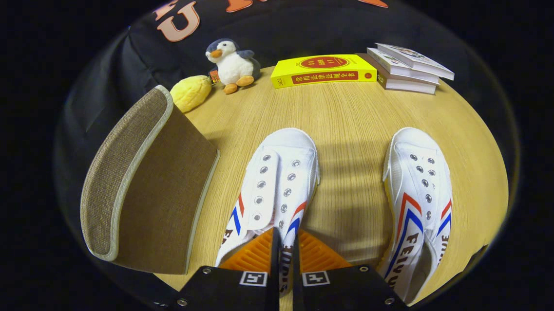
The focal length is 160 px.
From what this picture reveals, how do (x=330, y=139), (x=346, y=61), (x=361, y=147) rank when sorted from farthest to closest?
(x=346, y=61) → (x=330, y=139) → (x=361, y=147)

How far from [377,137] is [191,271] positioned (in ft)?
1.235

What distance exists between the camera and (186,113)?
20.16 inches

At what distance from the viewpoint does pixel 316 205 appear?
17.5 cm

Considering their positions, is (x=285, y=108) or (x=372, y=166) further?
(x=285, y=108)

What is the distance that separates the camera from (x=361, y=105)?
264 millimetres

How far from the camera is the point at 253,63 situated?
42.0 cm

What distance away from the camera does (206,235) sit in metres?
0.190

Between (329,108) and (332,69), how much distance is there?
5.74 inches

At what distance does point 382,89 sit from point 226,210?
0.424m

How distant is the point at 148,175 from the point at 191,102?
41.0cm

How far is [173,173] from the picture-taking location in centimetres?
17.7

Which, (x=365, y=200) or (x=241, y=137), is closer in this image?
(x=365, y=200)

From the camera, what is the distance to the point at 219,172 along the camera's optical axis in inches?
10.22

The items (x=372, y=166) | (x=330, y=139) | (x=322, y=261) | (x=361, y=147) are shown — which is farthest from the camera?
(x=330, y=139)

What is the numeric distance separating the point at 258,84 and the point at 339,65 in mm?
246

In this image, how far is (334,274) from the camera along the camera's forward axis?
5.3 centimetres

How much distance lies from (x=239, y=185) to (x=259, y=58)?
663mm

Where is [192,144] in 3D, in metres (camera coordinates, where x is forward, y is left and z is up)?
(0.215, 0.126, 0.020)

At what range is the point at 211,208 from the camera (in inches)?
8.57

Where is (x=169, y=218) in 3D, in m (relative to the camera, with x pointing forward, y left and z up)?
(0.158, 0.142, -0.090)

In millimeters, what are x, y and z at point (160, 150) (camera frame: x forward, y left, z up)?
(155, 141, 10)

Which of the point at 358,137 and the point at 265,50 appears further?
the point at 265,50
